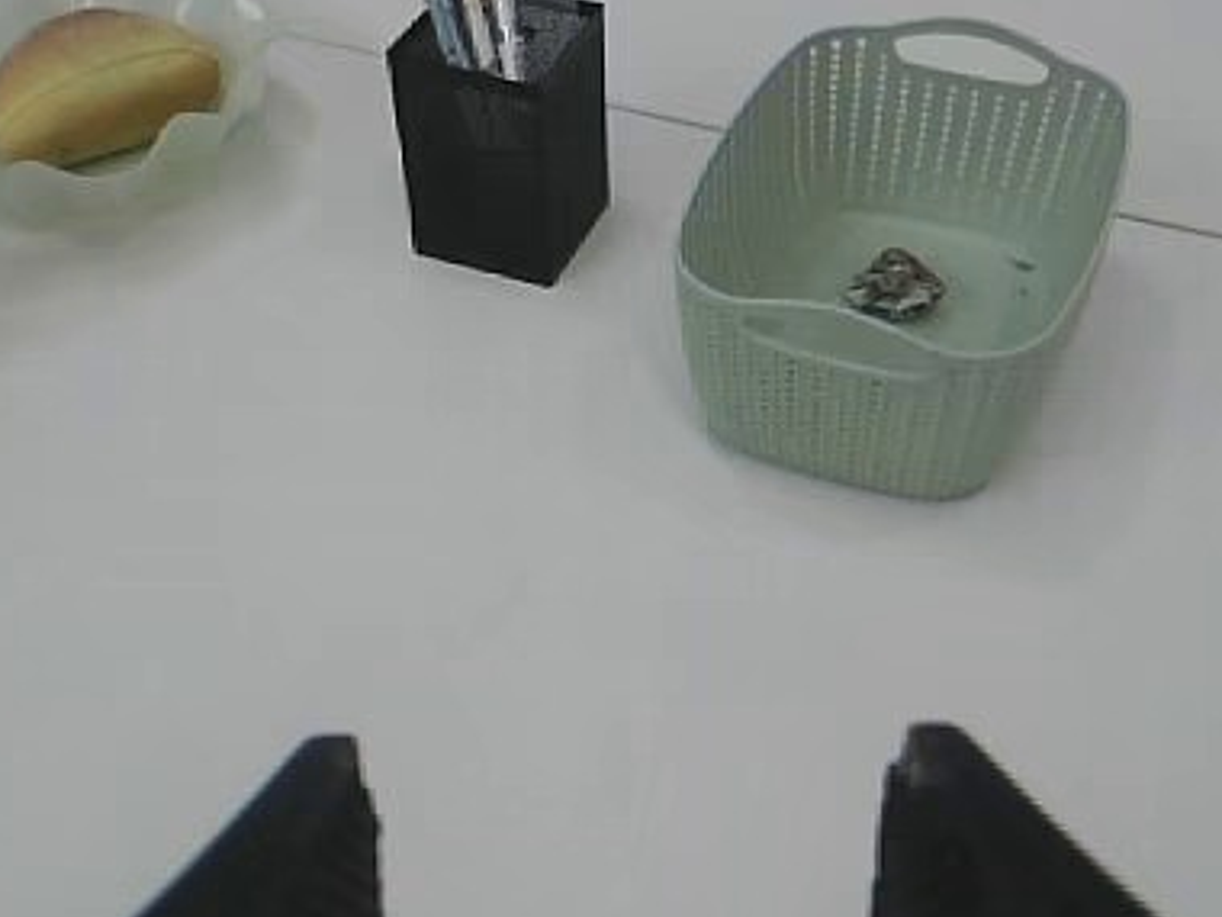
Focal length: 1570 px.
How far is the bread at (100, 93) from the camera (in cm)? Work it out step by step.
True size ≈ 6.8 cm
Opposite edges: (78, 10), (116, 150)
Size in pixels = √((116 − 78)² + (150 − 10)²) = 145 px
Depth = focal length × true size ÷ size in pixels = 1570 × 6.8 ÷ 145 = 73.6 cm
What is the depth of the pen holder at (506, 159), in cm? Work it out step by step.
True size ≈ 9.5 cm
Opposite edges: (400, 143), (605, 135)
Size in pixels = √((605 − 400)² + (143 − 135)²) = 205 px
Depth = focal length × true size ÷ size in pixels = 1570 × 9.5 ÷ 205 = 72.8 cm
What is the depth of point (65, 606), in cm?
59.5
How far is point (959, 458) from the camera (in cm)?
59.7
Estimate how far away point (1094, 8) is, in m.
0.89
